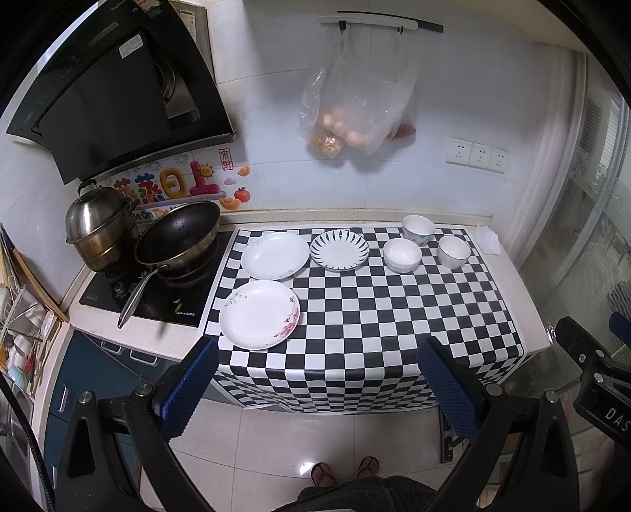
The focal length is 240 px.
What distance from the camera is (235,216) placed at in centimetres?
85.3

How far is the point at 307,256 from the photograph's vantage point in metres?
0.699

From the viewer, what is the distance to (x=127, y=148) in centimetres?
50.3

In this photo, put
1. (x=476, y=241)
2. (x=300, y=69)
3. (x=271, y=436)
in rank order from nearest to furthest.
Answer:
1. (x=300, y=69)
2. (x=476, y=241)
3. (x=271, y=436)

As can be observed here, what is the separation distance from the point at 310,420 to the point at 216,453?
533 mm

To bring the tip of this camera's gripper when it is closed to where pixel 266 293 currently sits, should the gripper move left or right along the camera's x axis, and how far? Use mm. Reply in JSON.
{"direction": "left", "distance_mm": 136}

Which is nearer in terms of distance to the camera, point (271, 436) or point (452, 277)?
point (452, 277)

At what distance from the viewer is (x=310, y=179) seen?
0.760m

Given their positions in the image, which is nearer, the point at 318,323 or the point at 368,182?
the point at 318,323

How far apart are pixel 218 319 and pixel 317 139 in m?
0.561

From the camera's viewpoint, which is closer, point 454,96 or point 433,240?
point 454,96

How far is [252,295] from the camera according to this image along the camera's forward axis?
2.023ft

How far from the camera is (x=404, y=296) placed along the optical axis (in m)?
0.604

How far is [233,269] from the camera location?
0.693 m

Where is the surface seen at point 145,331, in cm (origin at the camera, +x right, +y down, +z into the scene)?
(-48.0, 17.6, 52.7)

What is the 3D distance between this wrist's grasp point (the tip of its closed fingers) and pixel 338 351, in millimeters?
404

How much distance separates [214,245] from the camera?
0.683m

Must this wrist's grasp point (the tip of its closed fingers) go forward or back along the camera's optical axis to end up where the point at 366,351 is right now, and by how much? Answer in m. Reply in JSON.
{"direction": "forward", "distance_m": 0.371}

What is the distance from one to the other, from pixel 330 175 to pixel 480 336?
0.652 m

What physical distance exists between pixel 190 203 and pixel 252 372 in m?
0.599

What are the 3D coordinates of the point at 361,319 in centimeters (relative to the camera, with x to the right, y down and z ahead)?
(10.2, 12.3, 56.2)

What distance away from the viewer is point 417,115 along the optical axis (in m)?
0.578

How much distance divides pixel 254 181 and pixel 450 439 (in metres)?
1.435

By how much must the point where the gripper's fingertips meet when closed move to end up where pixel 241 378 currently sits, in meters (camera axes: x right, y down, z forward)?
(-0.178, 0.220, 0.365)

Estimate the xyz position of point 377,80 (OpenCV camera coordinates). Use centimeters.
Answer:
(14.9, -47.9, 47.0)

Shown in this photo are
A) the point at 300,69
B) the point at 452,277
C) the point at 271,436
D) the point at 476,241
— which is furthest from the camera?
the point at 271,436

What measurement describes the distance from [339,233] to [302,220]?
0.505ft
